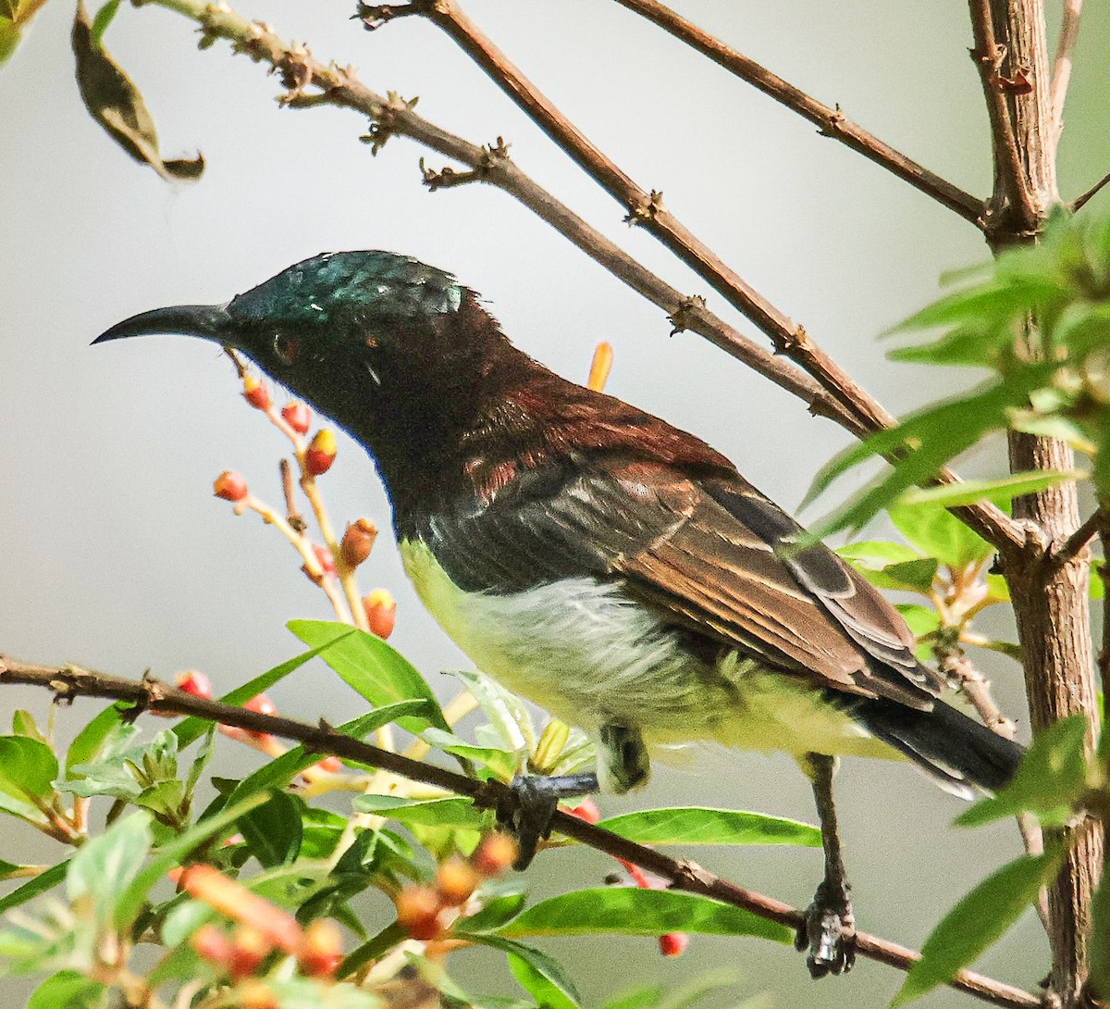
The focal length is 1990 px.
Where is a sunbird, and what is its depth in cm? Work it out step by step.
Pixel: (601, 552)
Edges: (249, 292), (968, 791)
Apparent size = √((968 - 249)² + (791 - 292)²) = 875 px
Real size ≈ 8.9 cm
Distance from the camera = focal length × real size / apparent size = 1990 × 8.9 / 875 = 20.2 cm
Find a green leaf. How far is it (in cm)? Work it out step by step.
Pixel: (639, 915)
Edges: (506, 925), (790, 931)
Apparent size = √((790 - 506)² + (931 - 925)²) = 284 px
Real size ≈ 2.3 cm
Distance from the camera = focal length × real size / apparent size = 1990 × 2.3 / 284 = 16.1 cm
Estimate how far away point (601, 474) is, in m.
0.205
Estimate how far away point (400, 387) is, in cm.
21.6
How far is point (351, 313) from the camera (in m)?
0.213
